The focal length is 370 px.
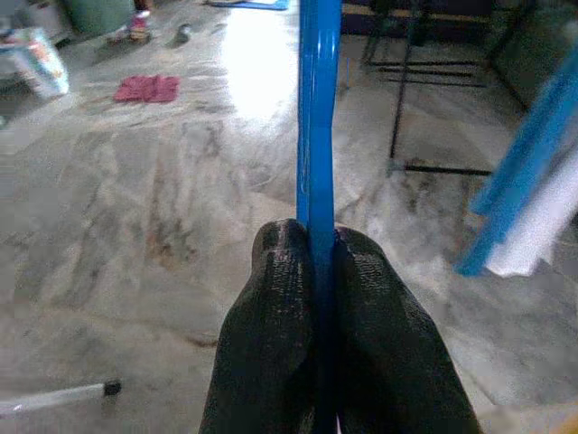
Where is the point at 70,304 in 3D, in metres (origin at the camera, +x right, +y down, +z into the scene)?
(-0.516, 0.206, 0.848)

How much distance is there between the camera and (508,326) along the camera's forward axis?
858mm

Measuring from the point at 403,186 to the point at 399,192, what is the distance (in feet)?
0.101

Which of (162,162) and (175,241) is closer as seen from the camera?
(175,241)

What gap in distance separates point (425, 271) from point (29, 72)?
158.4 cm

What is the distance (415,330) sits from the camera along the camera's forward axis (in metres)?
0.061

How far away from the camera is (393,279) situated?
71 mm

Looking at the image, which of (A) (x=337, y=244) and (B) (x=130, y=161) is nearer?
(A) (x=337, y=244)

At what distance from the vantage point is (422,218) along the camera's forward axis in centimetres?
107.8

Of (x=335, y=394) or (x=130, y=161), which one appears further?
(x=130, y=161)

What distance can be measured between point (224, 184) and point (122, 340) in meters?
0.532

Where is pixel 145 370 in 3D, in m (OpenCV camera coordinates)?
(-0.305, 0.321, 0.758)

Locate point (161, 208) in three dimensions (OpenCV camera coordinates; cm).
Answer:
(-38.1, -2.0, 106.2)

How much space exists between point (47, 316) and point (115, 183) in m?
0.447

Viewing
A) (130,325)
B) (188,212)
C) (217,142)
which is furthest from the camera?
(217,142)

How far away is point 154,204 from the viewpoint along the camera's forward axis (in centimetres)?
107.3

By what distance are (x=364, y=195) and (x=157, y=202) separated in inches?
24.43

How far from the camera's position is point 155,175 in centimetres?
116.1

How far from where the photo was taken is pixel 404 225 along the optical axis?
1.054 metres

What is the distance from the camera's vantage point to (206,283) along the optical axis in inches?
35.25

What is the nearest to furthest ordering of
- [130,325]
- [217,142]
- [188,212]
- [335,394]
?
[335,394] → [130,325] → [188,212] → [217,142]

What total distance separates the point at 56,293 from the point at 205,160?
583mm

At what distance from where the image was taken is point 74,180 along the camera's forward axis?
113.2cm
